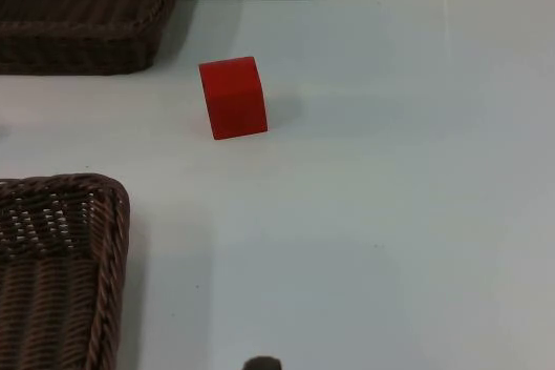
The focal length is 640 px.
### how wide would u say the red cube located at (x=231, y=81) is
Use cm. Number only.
4.6

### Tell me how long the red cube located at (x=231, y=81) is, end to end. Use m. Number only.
0.065

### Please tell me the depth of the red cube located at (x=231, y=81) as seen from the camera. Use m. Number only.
0.537

